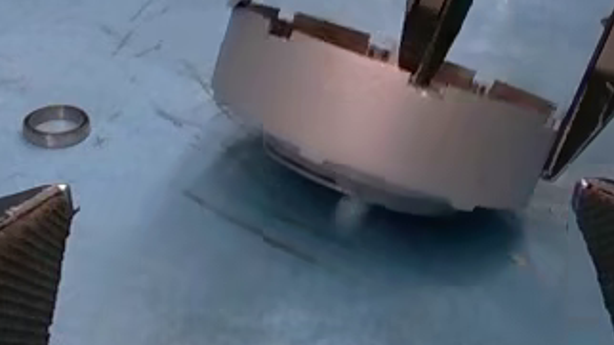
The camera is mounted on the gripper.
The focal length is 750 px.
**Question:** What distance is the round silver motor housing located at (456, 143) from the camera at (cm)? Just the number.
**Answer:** 17.6

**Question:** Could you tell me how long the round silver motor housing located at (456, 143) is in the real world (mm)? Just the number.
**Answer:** 88

